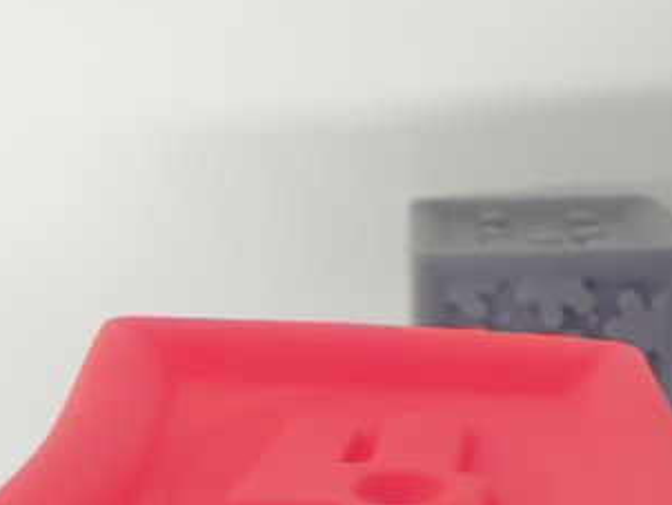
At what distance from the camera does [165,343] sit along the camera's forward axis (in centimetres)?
10.0

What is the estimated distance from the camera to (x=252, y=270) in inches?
10.32

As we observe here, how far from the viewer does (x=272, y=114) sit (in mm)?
255

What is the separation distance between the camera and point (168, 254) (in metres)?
0.262

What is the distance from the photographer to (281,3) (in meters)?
0.249

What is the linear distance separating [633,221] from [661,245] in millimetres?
37

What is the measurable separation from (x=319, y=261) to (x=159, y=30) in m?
0.062

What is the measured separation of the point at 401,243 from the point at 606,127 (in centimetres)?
5.2

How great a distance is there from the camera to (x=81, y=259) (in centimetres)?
26.4

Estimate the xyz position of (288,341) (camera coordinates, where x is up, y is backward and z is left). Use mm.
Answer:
(-8, -101, 4)

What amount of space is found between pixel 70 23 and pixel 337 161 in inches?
2.55

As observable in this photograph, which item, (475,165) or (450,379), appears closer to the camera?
(450,379)

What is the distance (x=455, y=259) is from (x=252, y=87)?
71 millimetres

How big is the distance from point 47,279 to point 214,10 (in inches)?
2.87

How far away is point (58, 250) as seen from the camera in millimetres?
264

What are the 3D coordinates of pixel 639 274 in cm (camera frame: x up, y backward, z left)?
(-0.4, -20.7, -5.6)

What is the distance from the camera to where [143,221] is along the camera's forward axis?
0.857ft

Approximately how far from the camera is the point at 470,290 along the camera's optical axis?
0.210m

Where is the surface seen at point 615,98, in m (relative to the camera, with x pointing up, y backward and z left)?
(0.034, -0.250, -0.062)

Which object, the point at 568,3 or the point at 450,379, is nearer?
the point at 450,379

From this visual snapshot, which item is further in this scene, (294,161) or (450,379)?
(294,161)
